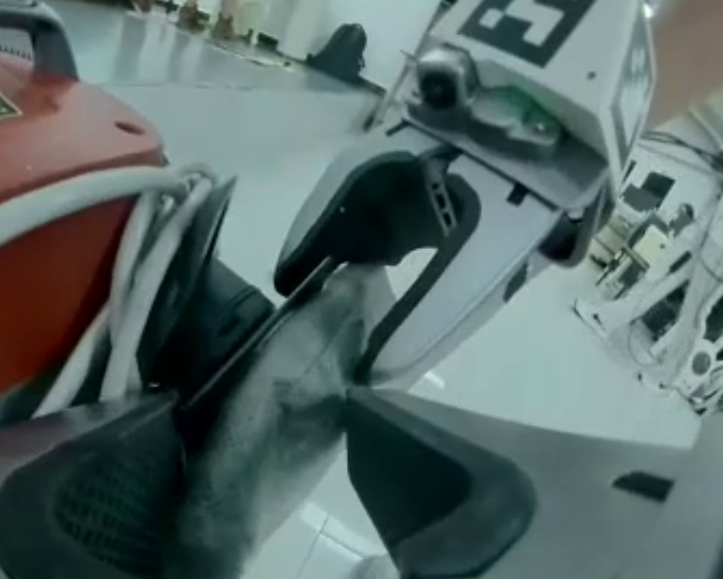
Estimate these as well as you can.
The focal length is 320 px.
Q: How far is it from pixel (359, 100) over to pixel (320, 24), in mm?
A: 1080 millimeters.
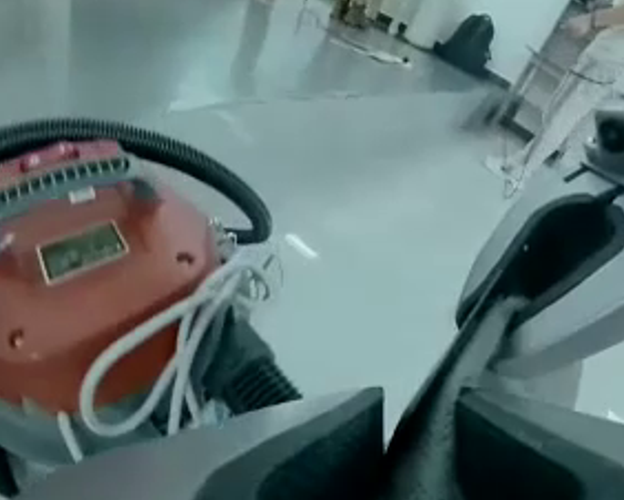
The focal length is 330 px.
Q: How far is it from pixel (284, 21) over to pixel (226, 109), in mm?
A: 1204 millimeters.
